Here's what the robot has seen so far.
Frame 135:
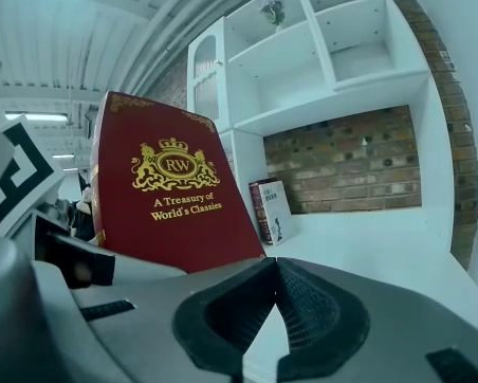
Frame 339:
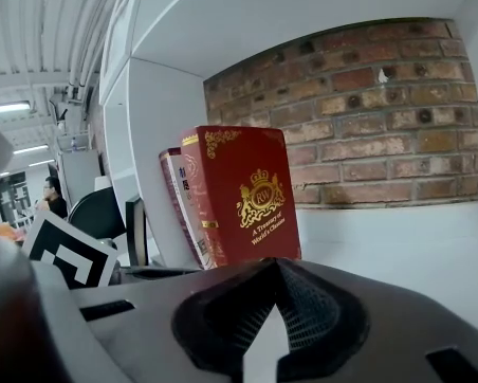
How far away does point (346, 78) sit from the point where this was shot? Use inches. Looks like 11.0 inches.
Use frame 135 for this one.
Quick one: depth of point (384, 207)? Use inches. Its depth is about 20.9 inches.
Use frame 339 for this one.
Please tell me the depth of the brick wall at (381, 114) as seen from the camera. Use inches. Somewhere near 10.1 inches.
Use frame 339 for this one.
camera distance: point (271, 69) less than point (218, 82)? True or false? True
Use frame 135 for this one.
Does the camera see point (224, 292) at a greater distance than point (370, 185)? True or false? False
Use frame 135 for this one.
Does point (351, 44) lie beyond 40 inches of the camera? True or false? False
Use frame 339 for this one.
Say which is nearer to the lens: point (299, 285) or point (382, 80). Point (299, 285) is nearer the lens.
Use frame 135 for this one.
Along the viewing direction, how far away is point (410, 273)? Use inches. I'd estimate 9.0 inches.
